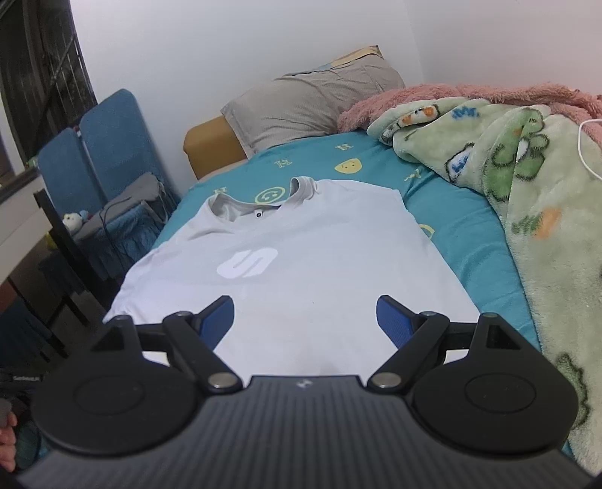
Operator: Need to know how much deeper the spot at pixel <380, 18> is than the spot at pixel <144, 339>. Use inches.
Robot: 30.0 in.
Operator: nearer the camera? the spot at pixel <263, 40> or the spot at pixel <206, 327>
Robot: The spot at pixel <206, 327>.
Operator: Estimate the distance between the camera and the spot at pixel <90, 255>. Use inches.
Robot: 35.0 in.
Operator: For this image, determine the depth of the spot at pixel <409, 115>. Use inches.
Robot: 22.3 in.
